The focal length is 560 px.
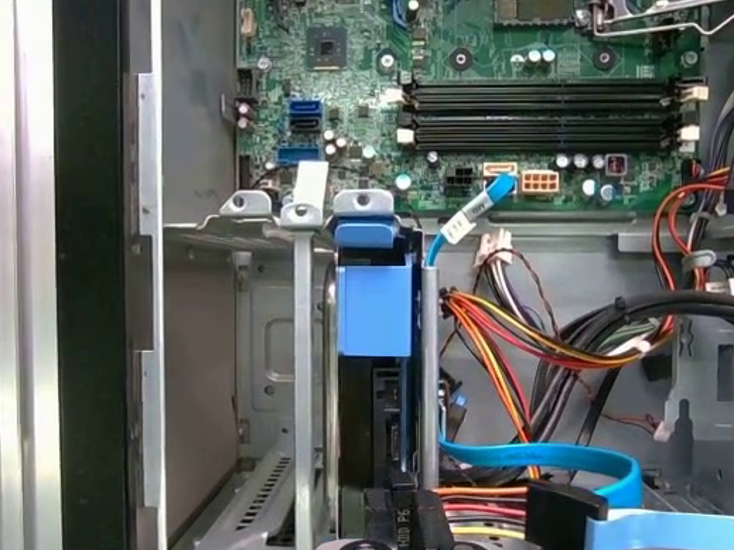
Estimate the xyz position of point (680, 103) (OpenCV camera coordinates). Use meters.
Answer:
(0.158, -0.086, 0.280)

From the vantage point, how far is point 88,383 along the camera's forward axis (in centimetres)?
15.0

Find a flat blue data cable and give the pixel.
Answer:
(620,480)

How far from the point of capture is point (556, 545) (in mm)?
111

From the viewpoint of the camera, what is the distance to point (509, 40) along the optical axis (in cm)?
29.9

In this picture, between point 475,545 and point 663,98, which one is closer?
point 475,545

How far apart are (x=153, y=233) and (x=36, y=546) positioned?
0.288m

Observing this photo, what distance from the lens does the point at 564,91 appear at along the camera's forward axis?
0.957 feet

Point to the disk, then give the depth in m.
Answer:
[374,375], 0.166 m

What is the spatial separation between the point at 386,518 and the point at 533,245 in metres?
0.198

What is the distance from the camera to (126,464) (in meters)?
0.149

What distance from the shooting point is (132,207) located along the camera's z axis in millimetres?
154

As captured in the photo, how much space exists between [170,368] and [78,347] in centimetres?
7.0

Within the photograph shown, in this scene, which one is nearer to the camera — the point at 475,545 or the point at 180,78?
the point at 475,545

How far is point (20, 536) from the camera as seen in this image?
1.087 feet

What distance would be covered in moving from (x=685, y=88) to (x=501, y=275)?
12.9cm

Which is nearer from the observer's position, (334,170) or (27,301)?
(334,170)

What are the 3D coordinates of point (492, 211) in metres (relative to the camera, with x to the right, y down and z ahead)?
(0.068, -0.034, 0.304)

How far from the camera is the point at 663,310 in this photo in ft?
0.798
